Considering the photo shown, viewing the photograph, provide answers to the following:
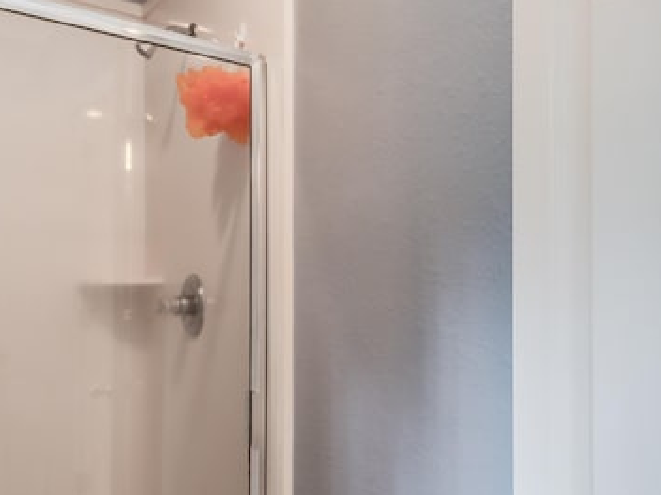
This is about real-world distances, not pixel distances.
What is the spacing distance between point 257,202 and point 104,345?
1.79ft

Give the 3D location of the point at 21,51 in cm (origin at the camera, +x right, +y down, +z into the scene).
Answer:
(-62, -39, 141)

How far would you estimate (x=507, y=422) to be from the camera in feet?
2.51

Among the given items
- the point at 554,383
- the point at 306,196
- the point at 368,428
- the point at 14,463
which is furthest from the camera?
the point at 14,463

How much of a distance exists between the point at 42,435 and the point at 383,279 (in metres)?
1.01

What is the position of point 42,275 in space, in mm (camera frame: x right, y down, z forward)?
(-670, 74, 1576)

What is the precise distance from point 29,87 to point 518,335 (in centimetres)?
130

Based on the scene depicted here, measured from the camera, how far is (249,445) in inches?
51.8

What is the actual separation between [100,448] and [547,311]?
1.30 m

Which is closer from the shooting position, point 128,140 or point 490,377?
point 490,377

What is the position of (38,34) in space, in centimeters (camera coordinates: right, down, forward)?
(-57, -42, 138)

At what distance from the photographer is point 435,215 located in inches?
35.8

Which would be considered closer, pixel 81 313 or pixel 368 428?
pixel 368 428

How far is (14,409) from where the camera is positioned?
59.4 inches

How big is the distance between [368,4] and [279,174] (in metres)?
0.37

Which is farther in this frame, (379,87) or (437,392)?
(379,87)

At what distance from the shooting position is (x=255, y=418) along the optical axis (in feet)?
4.29

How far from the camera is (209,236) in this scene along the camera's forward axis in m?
1.48

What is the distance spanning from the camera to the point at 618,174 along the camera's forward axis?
0.55 metres

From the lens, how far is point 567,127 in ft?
1.96

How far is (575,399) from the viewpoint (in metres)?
0.57

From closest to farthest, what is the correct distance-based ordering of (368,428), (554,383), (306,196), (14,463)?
(554,383), (368,428), (306,196), (14,463)

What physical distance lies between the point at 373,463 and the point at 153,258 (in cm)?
86
